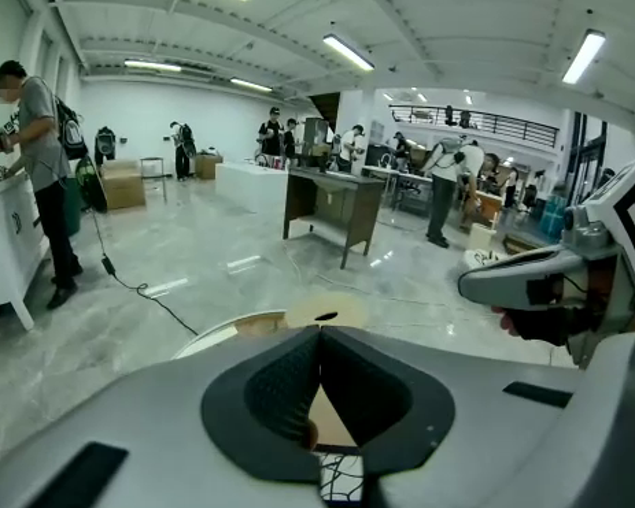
Prompt: Point (376, 51) farther than point (158, 251) by?
Response: About 3.0 ft.

Prompt: I want to know how far point (487, 208) is from the camera.
Response: I'd estimate 10.0 ft.

Prompt: Point (479, 66) — depth?
Response: Estimated at 6.8 ft.

Prompt: what is distance between point (376, 51) and point (211, 201)
Response: It comes to 13.0 ft.

Prompt: Point (399, 218) is less than 8 ft from camera, true? Write 1 for yes and 0 for no.
Response: 0

Prompt: Can you tell how far point (211, 201) is from the camera?
Response: I'd estimate 10.4 ft.

Prompt: Guess how far point (220, 45) is from the lens.
Response: Maybe 8.7 ft.

Prompt: From point (479, 66), how far is point (158, 251)?
Response: I'd say 17.1 ft.

